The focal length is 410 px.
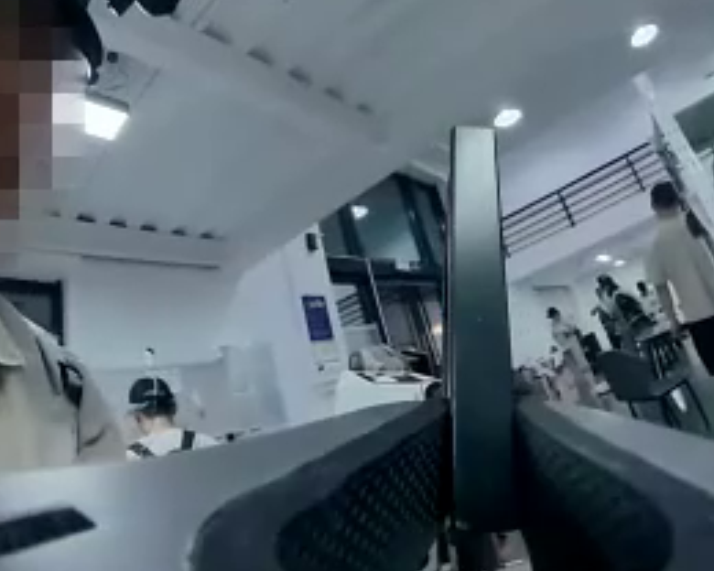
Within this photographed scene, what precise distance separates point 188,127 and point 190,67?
0.696m

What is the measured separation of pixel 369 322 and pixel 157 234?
2788 millimetres

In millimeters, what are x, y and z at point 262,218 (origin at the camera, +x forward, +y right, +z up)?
(3378, -768, 518)

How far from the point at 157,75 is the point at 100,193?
1183 mm

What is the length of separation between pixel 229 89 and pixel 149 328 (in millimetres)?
2137

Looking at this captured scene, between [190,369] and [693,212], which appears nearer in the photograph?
[693,212]

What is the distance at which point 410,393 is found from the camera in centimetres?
30.9

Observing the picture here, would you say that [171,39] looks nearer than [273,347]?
Yes

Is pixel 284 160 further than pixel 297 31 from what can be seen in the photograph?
Yes

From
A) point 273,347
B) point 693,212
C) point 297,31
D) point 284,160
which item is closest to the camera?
point 693,212

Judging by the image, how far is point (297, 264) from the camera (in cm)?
442.9

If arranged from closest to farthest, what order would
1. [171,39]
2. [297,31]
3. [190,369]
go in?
1. [171,39]
2. [297,31]
3. [190,369]

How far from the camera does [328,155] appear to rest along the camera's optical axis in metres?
2.790

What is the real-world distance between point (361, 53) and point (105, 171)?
5.692 feet

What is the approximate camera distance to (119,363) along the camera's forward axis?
3025 mm

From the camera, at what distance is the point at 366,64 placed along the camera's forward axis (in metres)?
2.030

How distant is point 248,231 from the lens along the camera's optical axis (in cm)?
352.8

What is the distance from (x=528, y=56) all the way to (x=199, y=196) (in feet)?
7.905

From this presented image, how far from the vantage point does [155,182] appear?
271.5 centimetres

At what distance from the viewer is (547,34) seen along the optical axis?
1.775 meters

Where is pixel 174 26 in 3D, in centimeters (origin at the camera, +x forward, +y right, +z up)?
(153.9, -82.6, 102.2)

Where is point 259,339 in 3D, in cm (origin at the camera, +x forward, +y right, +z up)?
(385.6, -86.9, -48.0)

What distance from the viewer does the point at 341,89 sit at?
2194 mm
